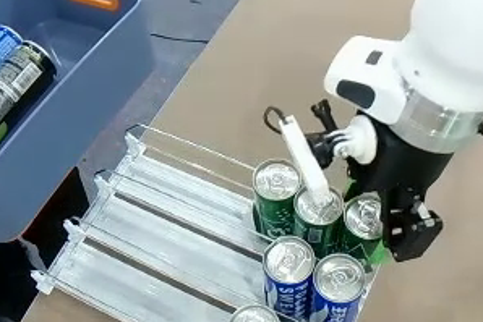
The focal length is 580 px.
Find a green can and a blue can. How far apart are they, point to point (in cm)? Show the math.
Green can: at (320, 227), depth ≈ 59.4 cm
Blue can: at (2, 41), depth ≈ 54.3 cm
Gap in the image plane ≈ 38.1 cm
Depth gap = 59.4 − 54.3 = 5.1 cm
Straight-line distance = √(gap in the image plane² + depth gap²) = √(38.1² + 5.1²) = 38.4 cm
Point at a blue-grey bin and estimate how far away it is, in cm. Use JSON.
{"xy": [85, 16], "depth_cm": 61.8}
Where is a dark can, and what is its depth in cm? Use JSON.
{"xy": [25, 76], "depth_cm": 53.4}
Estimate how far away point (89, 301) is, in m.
0.697
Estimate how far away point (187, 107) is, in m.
0.839
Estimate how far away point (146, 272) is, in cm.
71.8
